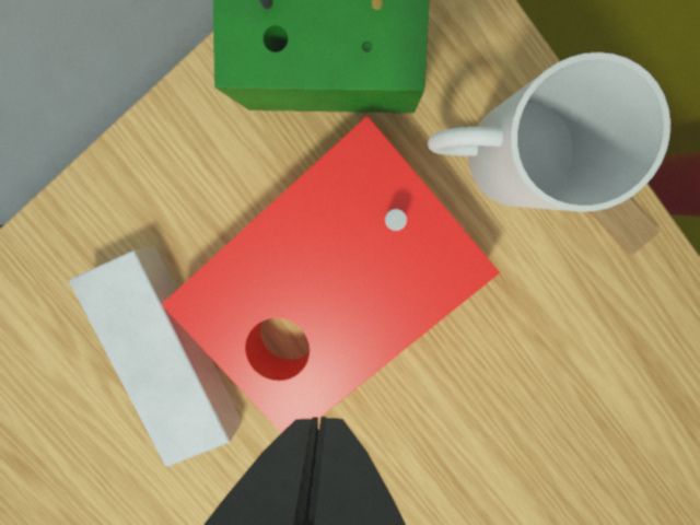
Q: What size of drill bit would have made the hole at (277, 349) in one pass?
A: ~4.8 centimetres
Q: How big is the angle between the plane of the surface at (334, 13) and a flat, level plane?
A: ~0°
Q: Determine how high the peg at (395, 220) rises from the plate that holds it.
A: ~2.0 centimetres
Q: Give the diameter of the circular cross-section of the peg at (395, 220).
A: ~1.3 centimetres
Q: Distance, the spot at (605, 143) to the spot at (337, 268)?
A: ~19.1 centimetres
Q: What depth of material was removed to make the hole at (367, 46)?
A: ~0.4 centimetres
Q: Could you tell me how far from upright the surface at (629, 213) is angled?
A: ~90°
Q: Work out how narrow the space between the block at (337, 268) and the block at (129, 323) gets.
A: ~0.6 centimetres
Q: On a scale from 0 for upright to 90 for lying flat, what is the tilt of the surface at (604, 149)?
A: ~0°
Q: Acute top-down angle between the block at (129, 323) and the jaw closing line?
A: ~67°
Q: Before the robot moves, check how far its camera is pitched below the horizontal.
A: ~81°
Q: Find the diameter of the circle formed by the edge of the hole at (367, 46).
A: ~0.6 centimetres
